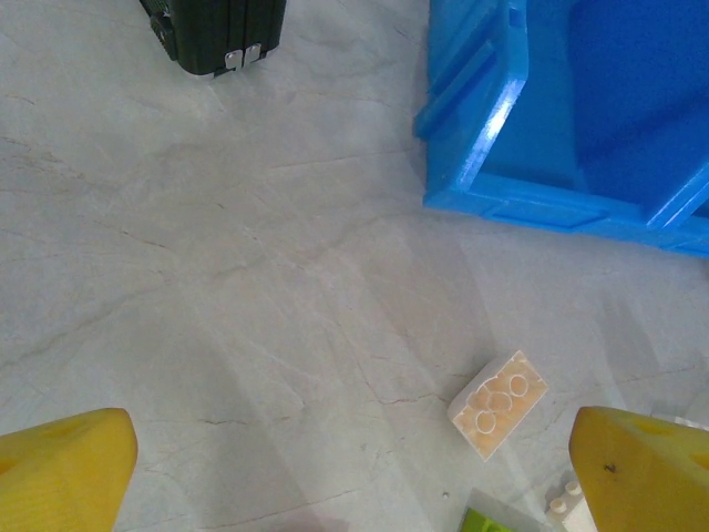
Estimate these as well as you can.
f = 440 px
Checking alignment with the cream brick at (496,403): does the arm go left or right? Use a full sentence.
Relative to my fingers, the cream brick at (496,403) is on my right.
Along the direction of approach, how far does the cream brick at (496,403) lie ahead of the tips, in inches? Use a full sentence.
Counting only the direction the gripper points, the cream brick at (496,403) is ahead of the jaw tips by 5.2 inches.
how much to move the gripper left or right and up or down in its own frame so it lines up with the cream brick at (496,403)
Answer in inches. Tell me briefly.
It's 3.5 inches to the right and 4.6 inches down.
